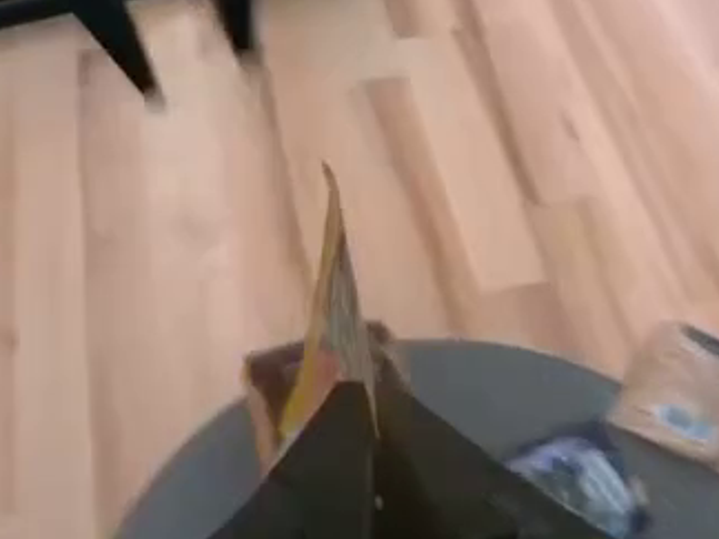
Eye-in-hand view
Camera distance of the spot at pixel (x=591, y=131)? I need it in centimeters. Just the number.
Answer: 47.5
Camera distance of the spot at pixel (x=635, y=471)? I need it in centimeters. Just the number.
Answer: 37.1
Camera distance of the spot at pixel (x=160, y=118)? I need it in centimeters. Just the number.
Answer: 49.6
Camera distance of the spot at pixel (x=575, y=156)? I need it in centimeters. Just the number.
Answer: 46.6
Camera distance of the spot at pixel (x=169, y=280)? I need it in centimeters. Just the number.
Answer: 43.5
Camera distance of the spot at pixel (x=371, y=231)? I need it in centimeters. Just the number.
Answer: 44.6
